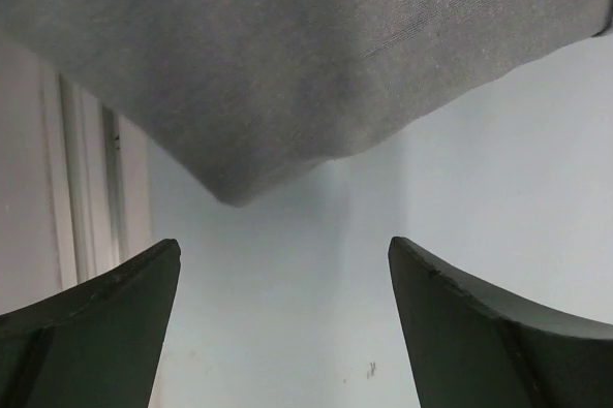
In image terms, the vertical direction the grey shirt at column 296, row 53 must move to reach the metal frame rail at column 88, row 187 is down.
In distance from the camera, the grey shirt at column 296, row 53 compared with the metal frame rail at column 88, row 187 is closer.
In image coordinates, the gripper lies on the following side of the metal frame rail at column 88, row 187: right.
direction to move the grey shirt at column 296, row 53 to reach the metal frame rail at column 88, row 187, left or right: left
